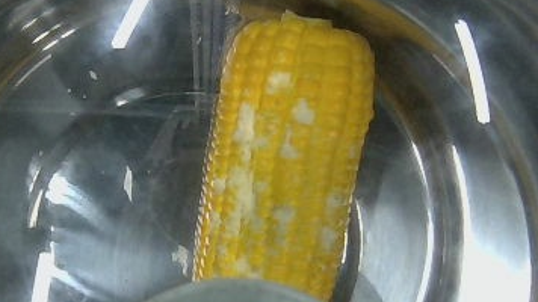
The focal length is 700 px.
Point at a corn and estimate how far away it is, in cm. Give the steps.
Location: (292, 117)
Edge pixels: (211, 140), (357, 169)
Span in pixels = √((357 - 211)² + (169 - 140)²) = 149 px
Physical span ≈ 4.9 cm
Distance = focal length · physical span / span in pixels = 700 · 4.9 / 149 = 23.0 cm
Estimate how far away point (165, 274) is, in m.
0.29
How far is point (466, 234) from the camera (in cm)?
25.9
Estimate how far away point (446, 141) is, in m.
0.25
